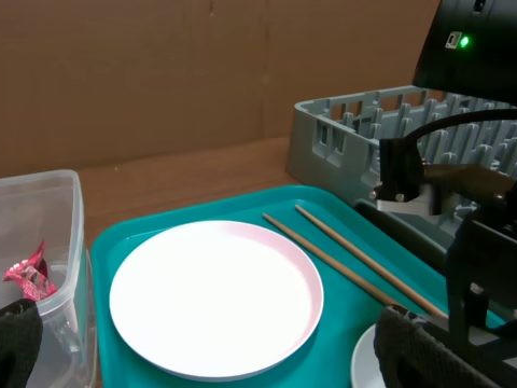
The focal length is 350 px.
How far forward, along the gripper's axis, is the large plate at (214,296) from the tips of the jaws (millimetres)?

Estimated 173 millimeters.

Determine the left-right offset of the large plate from the fingertips. Give it in millimetres.

5 millimeters right, more or less.

How far are the tips of the gripper jaws from the grey dish rack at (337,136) (millimetres)?

I'd put it at 391 millimeters.

